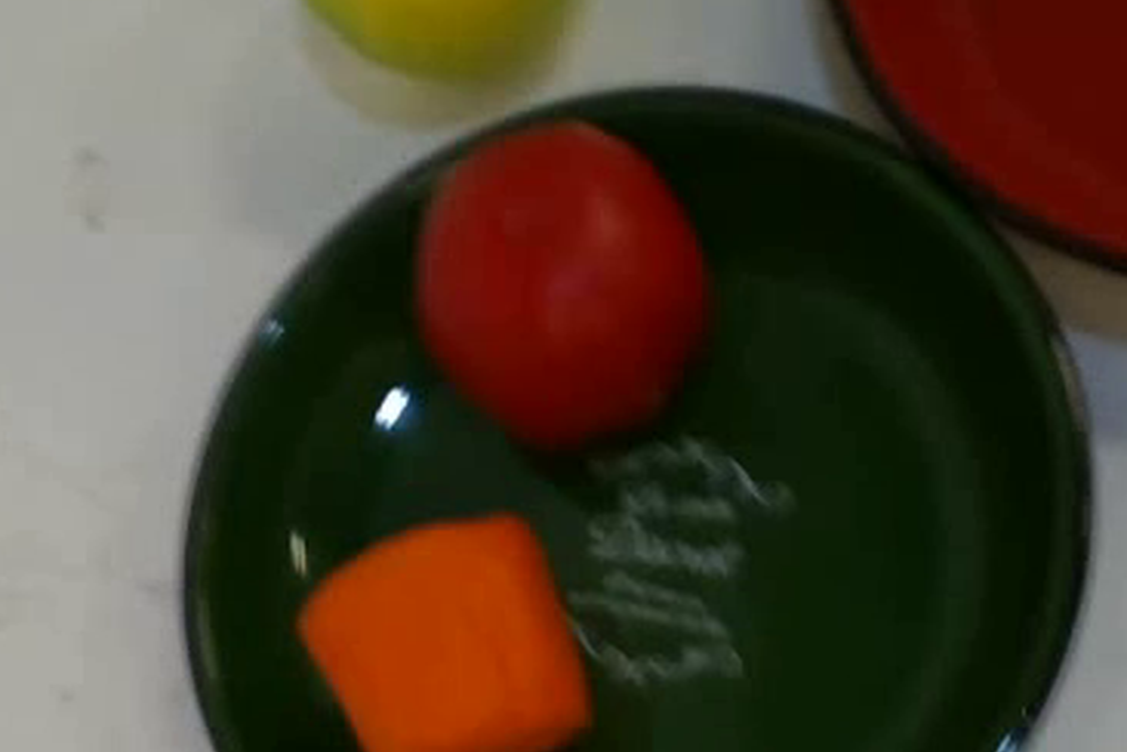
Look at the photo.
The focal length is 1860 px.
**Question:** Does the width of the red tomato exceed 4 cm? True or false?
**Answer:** True.

